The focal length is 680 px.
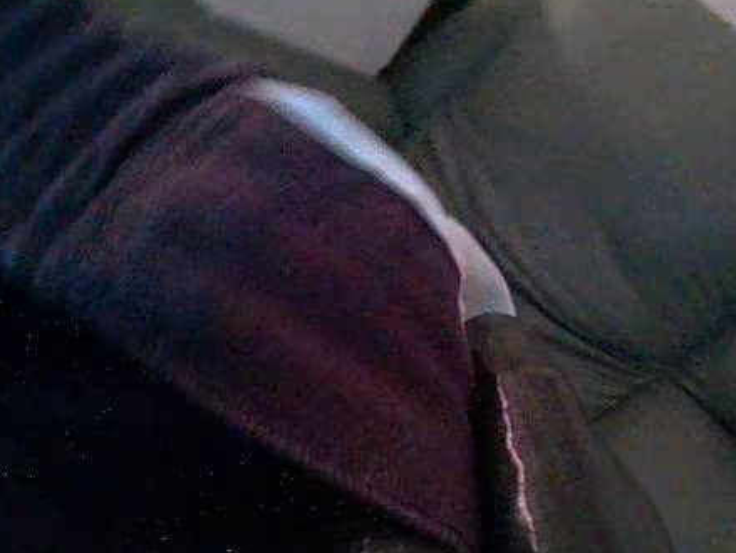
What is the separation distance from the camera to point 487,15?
0.936m

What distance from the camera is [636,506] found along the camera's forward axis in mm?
60

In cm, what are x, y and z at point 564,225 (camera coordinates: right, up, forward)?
(23.4, 6.1, 80.4)

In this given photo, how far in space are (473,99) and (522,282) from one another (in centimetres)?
26.3

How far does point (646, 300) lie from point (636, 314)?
19 millimetres

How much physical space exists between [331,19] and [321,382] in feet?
3.019

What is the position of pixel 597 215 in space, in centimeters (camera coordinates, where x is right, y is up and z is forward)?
(26.9, 7.2, 78.8)

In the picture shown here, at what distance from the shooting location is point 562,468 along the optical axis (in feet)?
0.197

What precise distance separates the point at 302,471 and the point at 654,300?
783 mm

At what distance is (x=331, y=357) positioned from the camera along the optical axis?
0.207 ft

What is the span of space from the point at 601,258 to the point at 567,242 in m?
0.044

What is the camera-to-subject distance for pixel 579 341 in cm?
79.4

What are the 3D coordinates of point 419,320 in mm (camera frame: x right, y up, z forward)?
(5, -5, 70)

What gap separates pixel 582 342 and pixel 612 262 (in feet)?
0.331

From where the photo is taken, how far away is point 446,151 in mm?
895

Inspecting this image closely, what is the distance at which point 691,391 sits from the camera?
76.5 centimetres

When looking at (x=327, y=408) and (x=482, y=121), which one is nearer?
(x=327, y=408)

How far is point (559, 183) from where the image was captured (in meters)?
0.814

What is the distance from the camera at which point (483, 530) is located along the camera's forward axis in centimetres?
6.0

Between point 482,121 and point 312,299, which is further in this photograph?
point 482,121

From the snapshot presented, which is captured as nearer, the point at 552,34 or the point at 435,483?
the point at 435,483
